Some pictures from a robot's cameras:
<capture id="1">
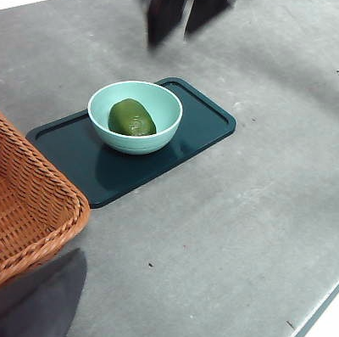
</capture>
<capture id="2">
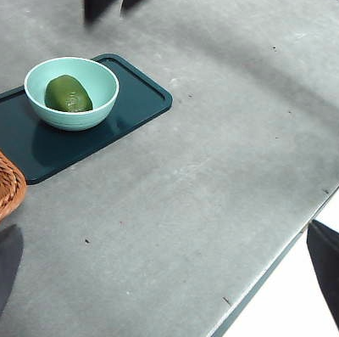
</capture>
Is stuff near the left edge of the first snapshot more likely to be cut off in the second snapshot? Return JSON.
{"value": "yes"}
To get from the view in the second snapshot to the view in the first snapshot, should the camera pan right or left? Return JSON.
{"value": "left"}
